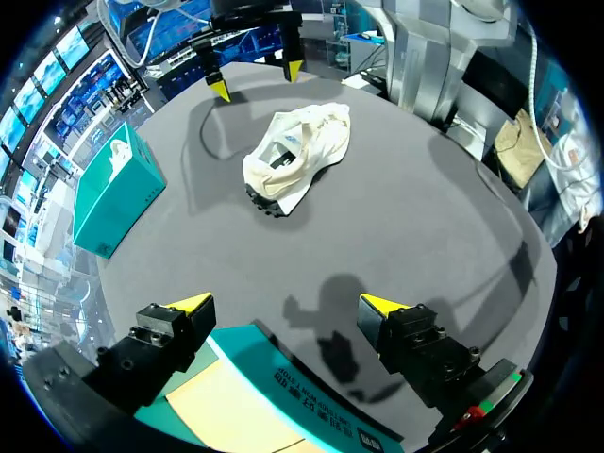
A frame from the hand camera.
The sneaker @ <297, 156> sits 0.306 metres from the camera.
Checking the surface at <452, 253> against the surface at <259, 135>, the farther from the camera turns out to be the surface at <259, 135>.
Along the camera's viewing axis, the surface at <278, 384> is 0.166 metres out.
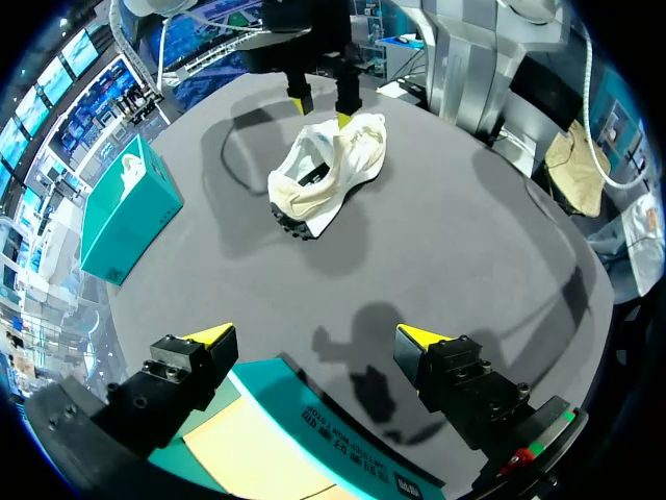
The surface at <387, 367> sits 0.260 metres from the camera.
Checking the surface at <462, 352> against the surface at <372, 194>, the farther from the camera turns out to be the surface at <372, 194>.
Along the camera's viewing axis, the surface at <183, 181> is 0.479 metres out.
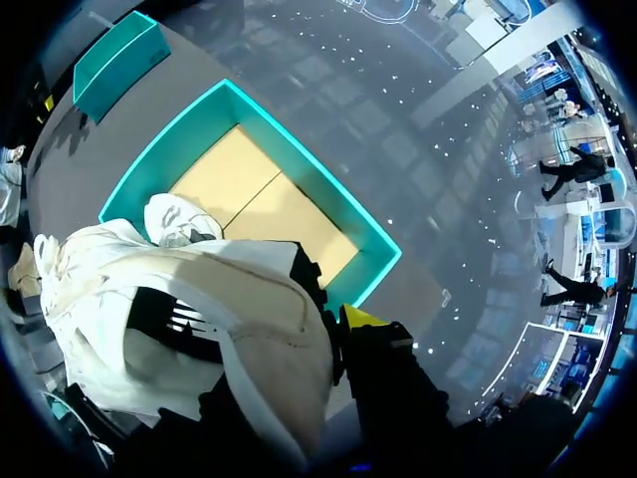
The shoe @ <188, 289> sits 0.065 metres from the camera.
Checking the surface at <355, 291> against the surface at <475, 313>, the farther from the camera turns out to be the surface at <475, 313>.
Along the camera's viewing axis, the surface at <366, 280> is 0.284 metres out.
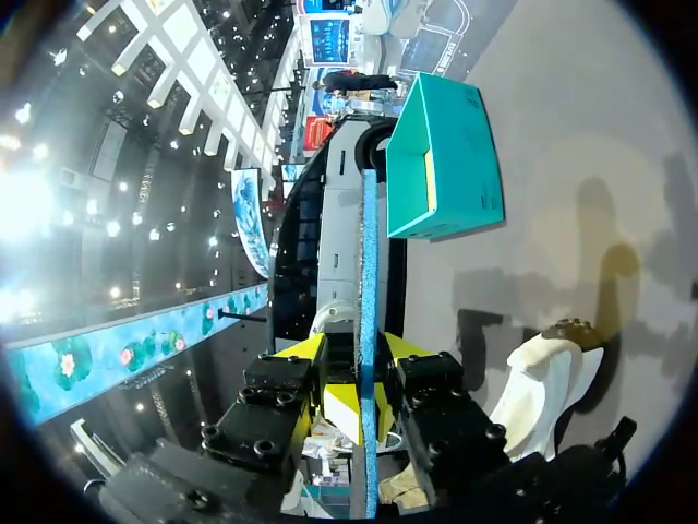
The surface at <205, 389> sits 5.155 metres from the camera.
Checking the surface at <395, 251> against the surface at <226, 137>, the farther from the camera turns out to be the surface at <226, 137>.
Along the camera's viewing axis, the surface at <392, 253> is 2.678 metres out.
